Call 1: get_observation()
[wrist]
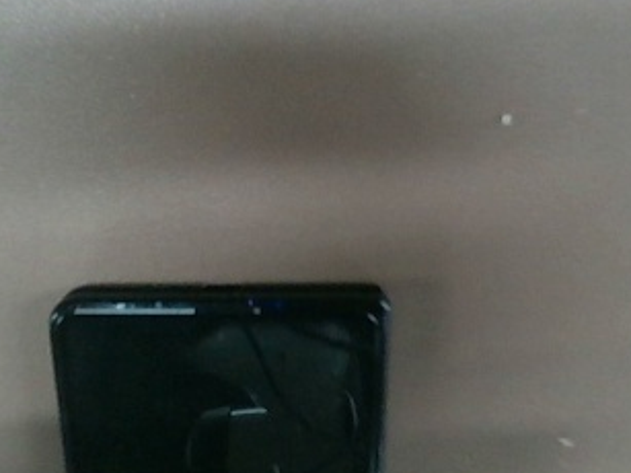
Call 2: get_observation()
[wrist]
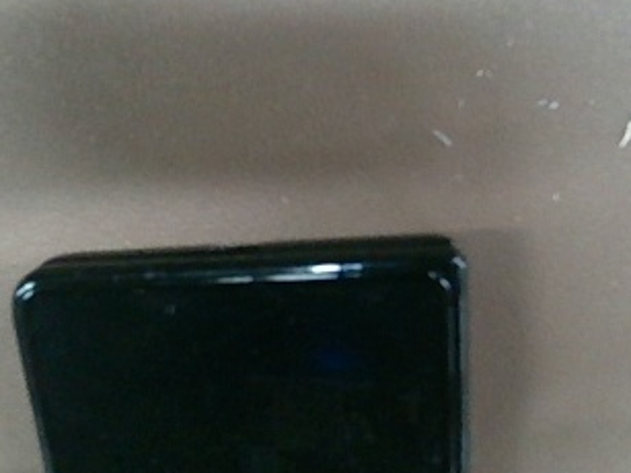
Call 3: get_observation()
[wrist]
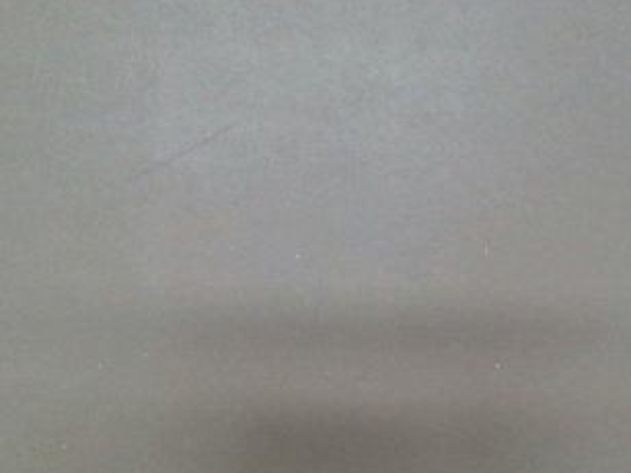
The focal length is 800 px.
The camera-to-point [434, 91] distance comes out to 20.8 in.
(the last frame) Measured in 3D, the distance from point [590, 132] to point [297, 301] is 8.9 in.
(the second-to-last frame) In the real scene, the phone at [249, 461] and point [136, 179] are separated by 1.9 in, point to point.
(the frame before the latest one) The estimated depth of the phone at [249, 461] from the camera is 5.0 in.
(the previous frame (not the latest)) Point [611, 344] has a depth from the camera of 5.2 in.
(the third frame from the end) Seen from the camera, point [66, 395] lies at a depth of 6.6 in.
